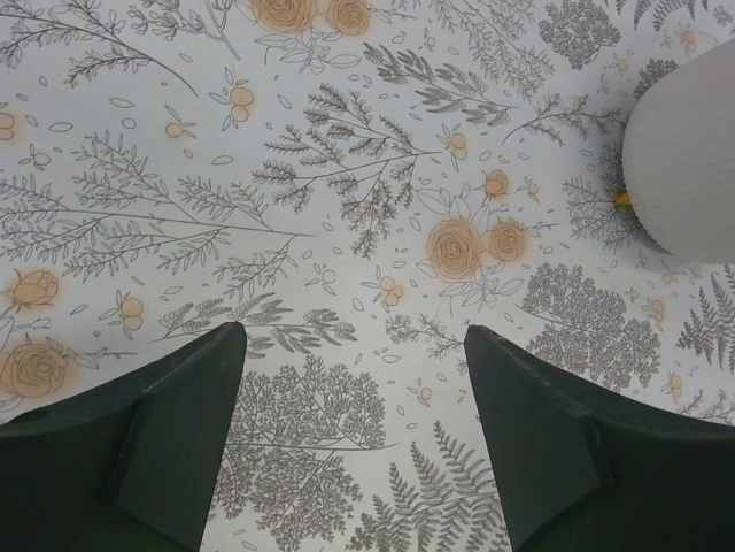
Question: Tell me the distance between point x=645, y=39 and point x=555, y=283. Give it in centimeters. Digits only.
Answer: 21.6

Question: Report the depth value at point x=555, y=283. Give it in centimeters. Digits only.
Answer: 31.3

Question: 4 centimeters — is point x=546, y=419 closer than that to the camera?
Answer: No

